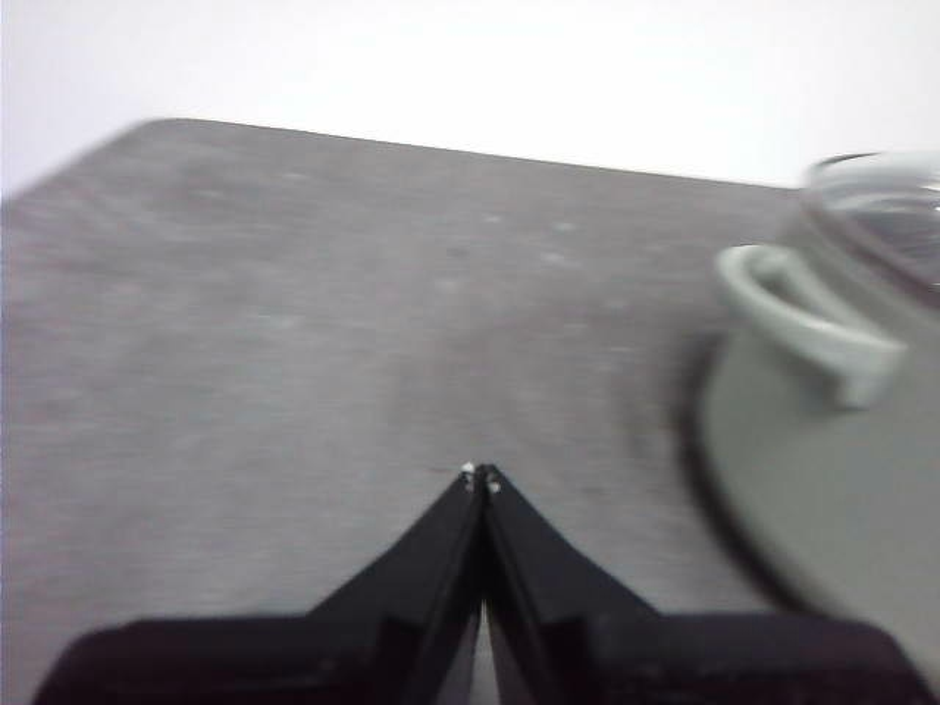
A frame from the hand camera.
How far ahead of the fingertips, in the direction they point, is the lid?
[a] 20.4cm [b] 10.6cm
[a]
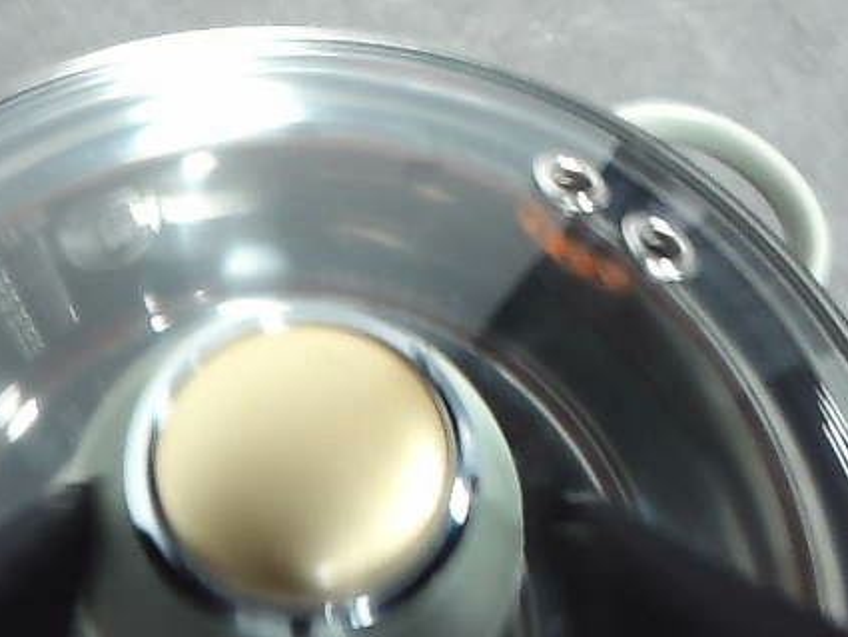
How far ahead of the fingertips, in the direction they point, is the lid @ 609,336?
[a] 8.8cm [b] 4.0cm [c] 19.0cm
[a]
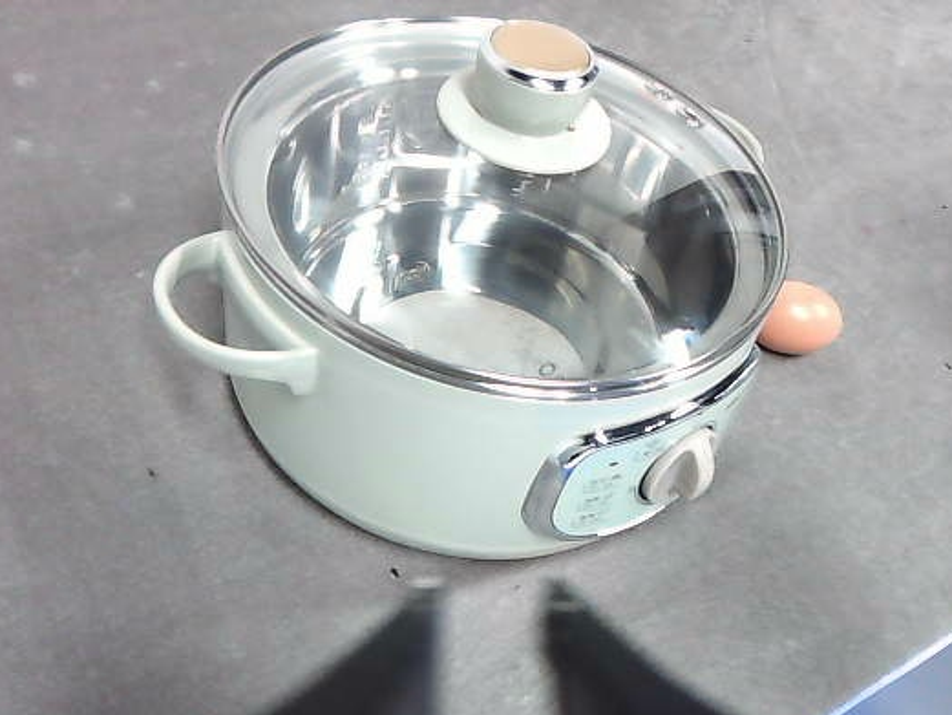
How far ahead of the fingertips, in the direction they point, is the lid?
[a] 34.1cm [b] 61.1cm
[a]
